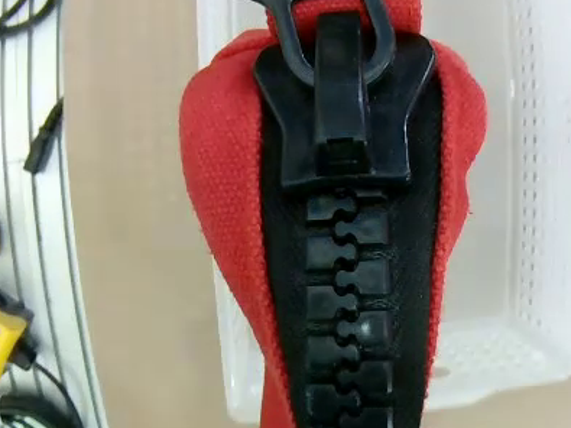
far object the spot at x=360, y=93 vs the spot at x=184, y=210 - The spot at x=184, y=210
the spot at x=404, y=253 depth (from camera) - 7.5 centimeters
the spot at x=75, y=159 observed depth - 32.3 centimeters
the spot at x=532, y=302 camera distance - 32.5 centimeters
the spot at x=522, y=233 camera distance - 33.4 centimeters
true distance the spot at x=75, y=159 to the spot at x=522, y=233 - 30.2 centimeters
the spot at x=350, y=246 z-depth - 7.2 centimeters
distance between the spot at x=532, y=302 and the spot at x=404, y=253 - 29.6 centimeters
